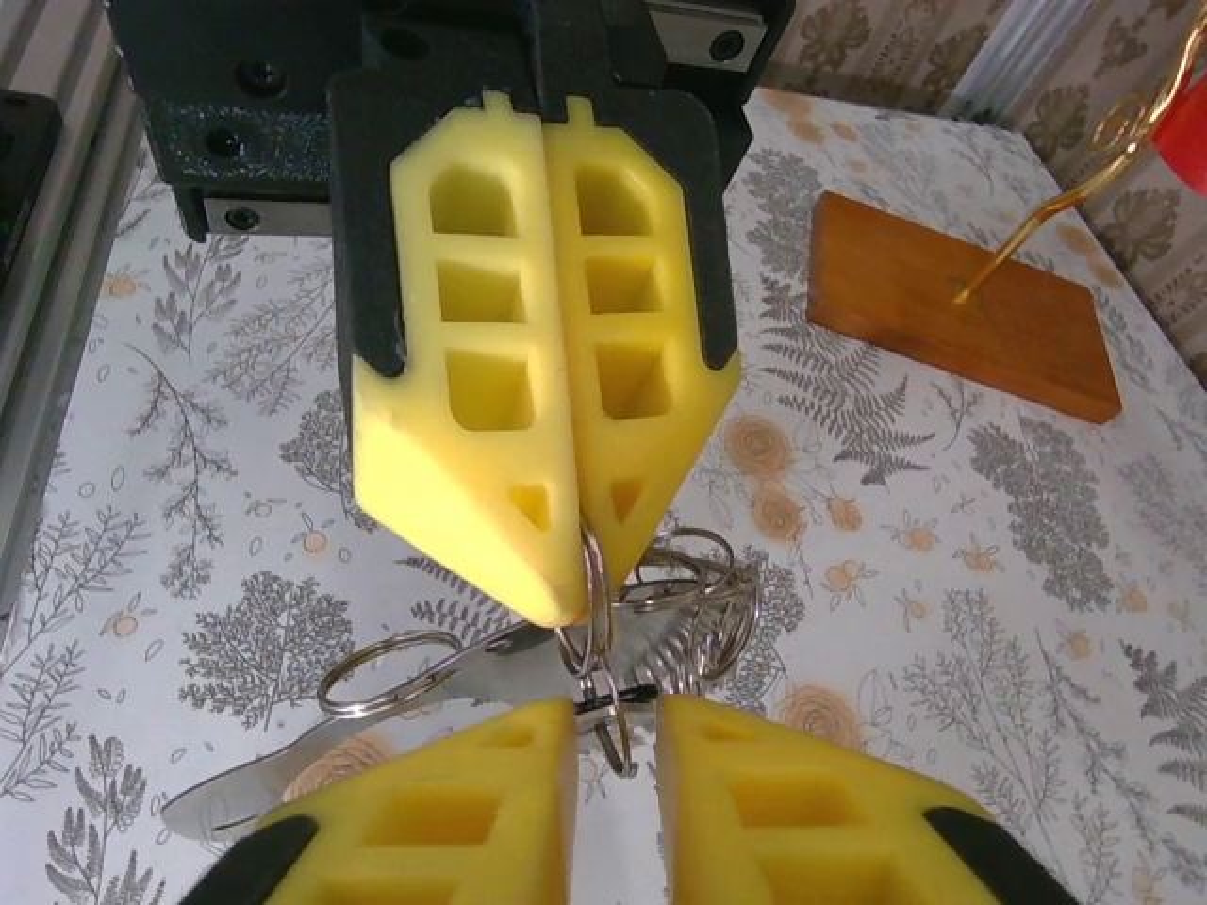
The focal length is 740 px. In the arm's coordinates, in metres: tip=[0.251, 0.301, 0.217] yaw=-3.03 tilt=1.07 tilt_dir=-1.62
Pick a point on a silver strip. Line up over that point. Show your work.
Silver strip: pixel (266, 217)
Spot straight below the gripper: (454, 877)
Gap right in the image: about -0.063 m
Gap up in the image: about 0.087 m
Image right, in the arm's axes = (cos(yaw), sin(yaw)) = (cos(-3.03), sin(-3.03)) = (-0.994, -0.111)
Image up, in the arm's axes = (-sin(yaw), cos(yaw)) = (0.111, -0.994)
Move = gap right * image right + gap up * image up = -0.063 * (-0.994, -0.111) + 0.087 * (0.111, -0.994) = (0.072, -0.079) m
New position = tip + move = (0.251, 0.301) + (0.072, -0.079) = (0.323, 0.222) m
Length of the move = sqrt(0.072^2 + (-0.079)^2) = 0.107 m
Lined up already (within 0.02 m)? 0.107 >= 0.02, so no
